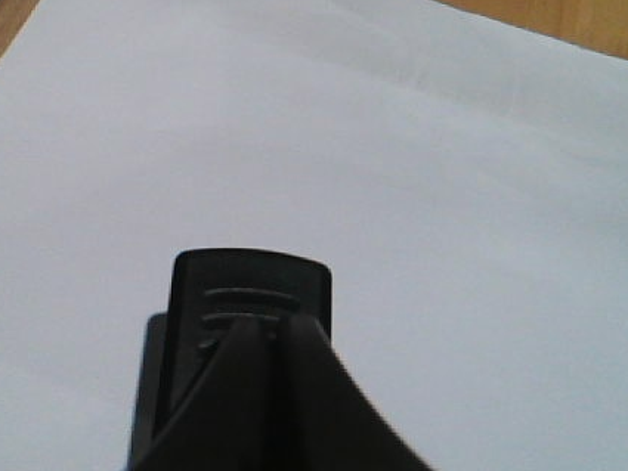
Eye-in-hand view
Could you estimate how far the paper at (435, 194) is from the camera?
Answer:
It's roughly 22.9 centimeters from the lens.
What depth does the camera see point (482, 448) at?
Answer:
Around 19.7 centimeters.
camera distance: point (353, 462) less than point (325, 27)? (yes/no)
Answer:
yes
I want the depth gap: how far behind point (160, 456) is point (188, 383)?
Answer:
By about 5.3 centimeters.
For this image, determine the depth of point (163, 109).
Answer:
It's 22.0 centimeters away.
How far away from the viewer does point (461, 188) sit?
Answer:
Point (461, 188) sits about 23.1 centimeters away.
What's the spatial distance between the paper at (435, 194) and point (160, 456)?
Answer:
Close to 16.4 centimeters.
